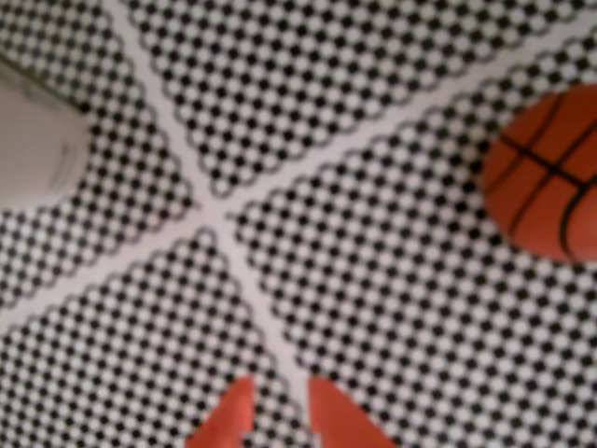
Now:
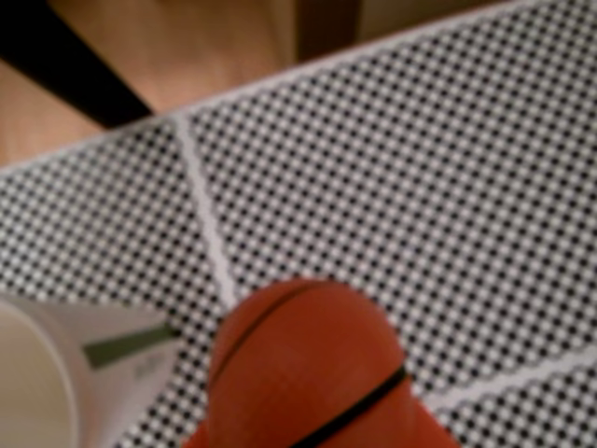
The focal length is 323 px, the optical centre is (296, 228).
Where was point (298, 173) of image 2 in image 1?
out of view
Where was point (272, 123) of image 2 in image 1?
out of view
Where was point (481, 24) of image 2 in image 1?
out of view
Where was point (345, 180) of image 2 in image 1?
out of view
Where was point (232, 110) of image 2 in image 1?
out of view
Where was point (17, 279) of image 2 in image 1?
out of view
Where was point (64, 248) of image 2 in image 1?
out of view
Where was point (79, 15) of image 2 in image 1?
out of view
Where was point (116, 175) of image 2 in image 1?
out of view
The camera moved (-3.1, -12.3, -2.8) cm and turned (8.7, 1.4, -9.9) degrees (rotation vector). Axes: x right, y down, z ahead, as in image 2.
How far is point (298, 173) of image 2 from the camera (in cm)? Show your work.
Same point in image 1: out of view, so can't triangulate
Depth ≈ 19.7 cm
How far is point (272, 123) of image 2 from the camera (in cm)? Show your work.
Same point in image 1: out of view, so can't triangulate
Depth ≈ 19.9 cm
